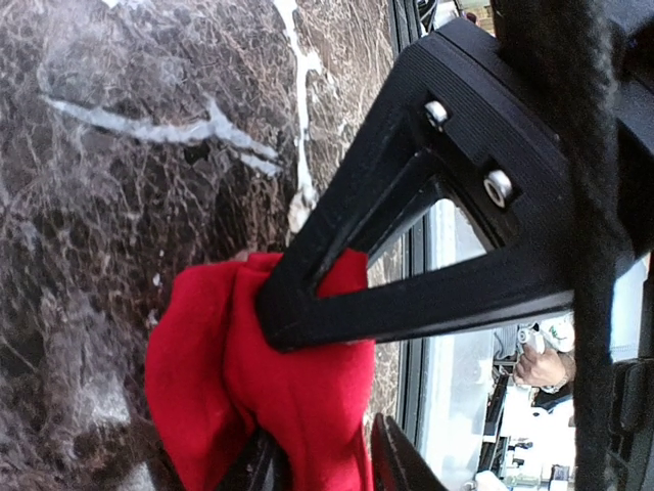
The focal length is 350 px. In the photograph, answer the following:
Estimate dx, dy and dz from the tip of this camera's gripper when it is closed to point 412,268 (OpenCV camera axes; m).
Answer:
(0.056, -0.038, 0.121)

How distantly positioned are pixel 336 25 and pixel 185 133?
113 mm

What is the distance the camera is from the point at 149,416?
0.220 ft

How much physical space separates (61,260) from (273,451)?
0.204 feet

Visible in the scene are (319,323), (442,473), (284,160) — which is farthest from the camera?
(442,473)

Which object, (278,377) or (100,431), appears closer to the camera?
(100,431)

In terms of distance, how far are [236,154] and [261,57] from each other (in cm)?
3.8

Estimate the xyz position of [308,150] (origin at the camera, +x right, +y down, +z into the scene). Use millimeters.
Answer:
(-4, -35, 124)

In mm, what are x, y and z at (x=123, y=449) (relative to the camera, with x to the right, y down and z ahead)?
(-43, 44, 60)

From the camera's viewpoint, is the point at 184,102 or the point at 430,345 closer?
the point at 184,102

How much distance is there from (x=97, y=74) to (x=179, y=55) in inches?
0.97

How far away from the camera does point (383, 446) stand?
71mm

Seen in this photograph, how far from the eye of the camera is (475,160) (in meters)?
0.06

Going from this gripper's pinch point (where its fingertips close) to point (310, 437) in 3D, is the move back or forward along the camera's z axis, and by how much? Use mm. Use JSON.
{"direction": "back", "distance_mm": 17}

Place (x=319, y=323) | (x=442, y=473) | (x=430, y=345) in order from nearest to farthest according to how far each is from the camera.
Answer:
1. (x=319, y=323)
2. (x=430, y=345)
3. (x=442, y=473)

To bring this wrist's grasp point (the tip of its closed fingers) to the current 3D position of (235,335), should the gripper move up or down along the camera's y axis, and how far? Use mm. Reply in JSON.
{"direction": "up", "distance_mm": 30}

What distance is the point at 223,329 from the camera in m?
0.08

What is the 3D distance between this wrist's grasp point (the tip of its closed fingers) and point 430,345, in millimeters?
171

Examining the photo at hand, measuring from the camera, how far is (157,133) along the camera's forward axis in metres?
0.07

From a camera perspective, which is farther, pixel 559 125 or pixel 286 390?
pixel 286 390

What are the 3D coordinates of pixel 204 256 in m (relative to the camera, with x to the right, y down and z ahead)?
(-0.028, 0.002, 0.085)

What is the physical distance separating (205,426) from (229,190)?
0.06 meters

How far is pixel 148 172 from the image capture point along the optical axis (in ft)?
0.23

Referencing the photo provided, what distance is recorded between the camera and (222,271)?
0.277ft

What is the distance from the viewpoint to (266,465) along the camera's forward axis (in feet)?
0.21

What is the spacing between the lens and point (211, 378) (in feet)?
0.25

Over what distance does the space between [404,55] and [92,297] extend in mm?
84
